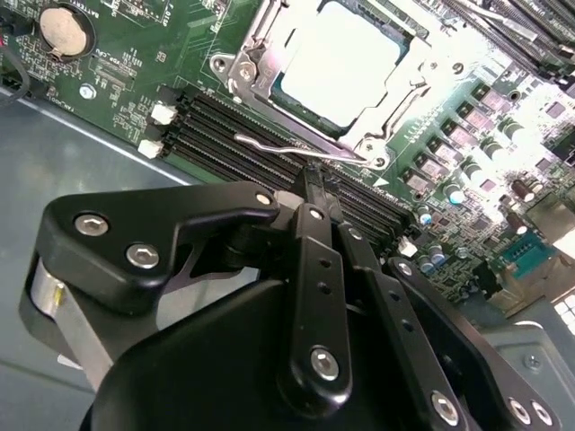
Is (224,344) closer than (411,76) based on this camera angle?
Yes

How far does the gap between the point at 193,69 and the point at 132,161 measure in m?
0.058

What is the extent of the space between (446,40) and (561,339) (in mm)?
158

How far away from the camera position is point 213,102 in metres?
0.174

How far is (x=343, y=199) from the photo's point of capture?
0.200m

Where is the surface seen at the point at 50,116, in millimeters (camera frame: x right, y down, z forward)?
(-119, -49, 178)

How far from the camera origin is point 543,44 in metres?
0.150

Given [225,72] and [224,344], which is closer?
[224,344]

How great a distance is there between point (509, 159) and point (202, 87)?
161 millimetres

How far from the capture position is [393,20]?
14.8cm

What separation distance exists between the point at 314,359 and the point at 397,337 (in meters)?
0.024

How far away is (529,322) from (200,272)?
0.191 meters

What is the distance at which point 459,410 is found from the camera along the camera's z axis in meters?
0.066

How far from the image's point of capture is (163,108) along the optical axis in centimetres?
16.2

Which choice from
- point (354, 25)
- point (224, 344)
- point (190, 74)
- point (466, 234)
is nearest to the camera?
point (224, 344)

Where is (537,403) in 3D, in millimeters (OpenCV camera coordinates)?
(58, 44, 81)

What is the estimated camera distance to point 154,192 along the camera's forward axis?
9.1cm

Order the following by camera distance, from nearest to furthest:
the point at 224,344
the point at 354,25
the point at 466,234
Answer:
1. the point at 224,344
2. the point at 354,25
3. the point at 466,234

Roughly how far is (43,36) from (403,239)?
203mm

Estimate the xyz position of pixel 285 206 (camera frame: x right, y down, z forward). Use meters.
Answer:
(0.000, -0.002, 0.125)

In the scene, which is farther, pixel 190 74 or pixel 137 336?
pixel 190 74

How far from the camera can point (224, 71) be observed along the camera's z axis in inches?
6.57

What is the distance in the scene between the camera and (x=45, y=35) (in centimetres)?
15.9
